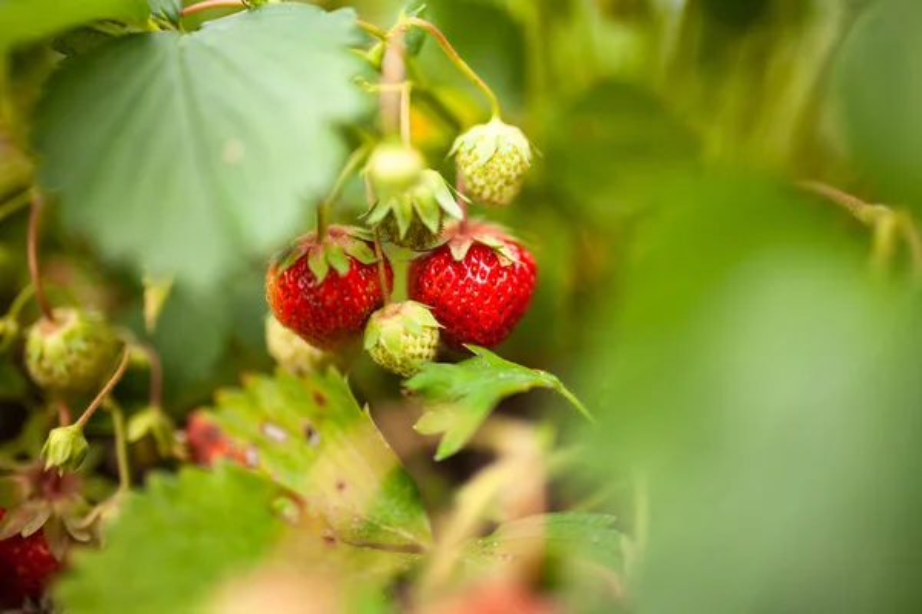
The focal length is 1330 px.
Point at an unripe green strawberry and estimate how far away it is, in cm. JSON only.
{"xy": [415, 212], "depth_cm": 20.5}
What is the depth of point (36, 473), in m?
0.23
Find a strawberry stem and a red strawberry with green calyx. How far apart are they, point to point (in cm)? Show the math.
Strawberry stem: pixel (36, 255), depth ~ 24.3 cm
Red strawberry with green calyx: pixel (475, 284), depth ~ 21.9 cm
Gap in the image plane ~ 8.0 cm
Depth gap = 24.3 - 21.9 = 2.4 cm
Straight-line distance = sqrt(gap in the image plane**2 + depth gap**2) = sqrt(8.0**2 + 2.4**2) = 8.4 cm
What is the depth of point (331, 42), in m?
0.20
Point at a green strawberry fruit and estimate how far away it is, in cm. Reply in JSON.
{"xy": [71, 350], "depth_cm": 23.7}
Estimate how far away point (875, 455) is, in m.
0.16
